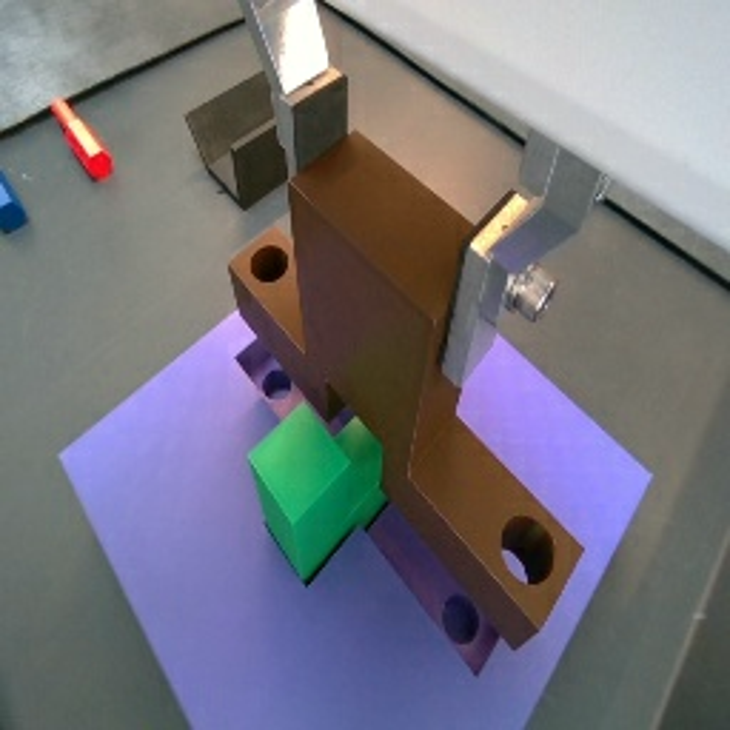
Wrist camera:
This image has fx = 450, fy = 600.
[request] Please tell me the depth of pixel x=266, y=577 as seen from the camera. Use mm. Format: JSON
[reply] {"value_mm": 212}
[request] Please tell me the depth of pixel x=409, y=67 as seen from the camera. Use mm. Format: JSON
[reply] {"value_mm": 538}
[request] Please tell me the depth of pixel x=129, y=700 as seen from the camera. Use mm. Format: JSON
[reply] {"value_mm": 235}
[request] Please tell me the depth of pixel x=41, y=181 as seen from the camera. Use mm. Format: JSON
[reply] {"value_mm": 423}
[request] Please tell me the depth of pixel x=420, y=289 as seen from the camera. Use mm. Format: JSON
[reply] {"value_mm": 126}
